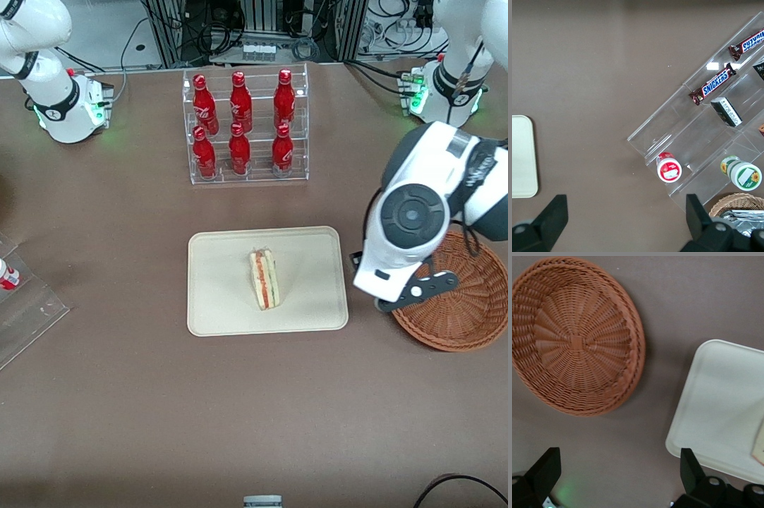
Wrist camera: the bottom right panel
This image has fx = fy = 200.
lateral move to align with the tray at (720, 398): 17 cm right
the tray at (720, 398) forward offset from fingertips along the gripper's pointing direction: 23 cm
